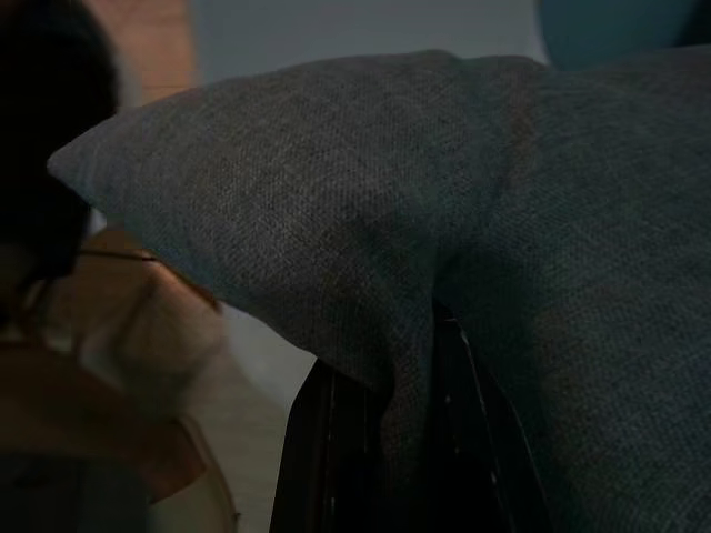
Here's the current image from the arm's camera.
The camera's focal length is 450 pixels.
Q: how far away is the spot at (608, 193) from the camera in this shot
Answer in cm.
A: About 11.1 cm.
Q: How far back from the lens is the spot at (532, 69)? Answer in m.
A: About 0.139 m.
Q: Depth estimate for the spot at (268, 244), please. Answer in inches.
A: About 2.9 in.
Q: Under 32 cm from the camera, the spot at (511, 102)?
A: Yes.
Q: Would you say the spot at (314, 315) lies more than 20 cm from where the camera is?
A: No.
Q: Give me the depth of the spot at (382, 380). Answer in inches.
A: About 2.9 in.
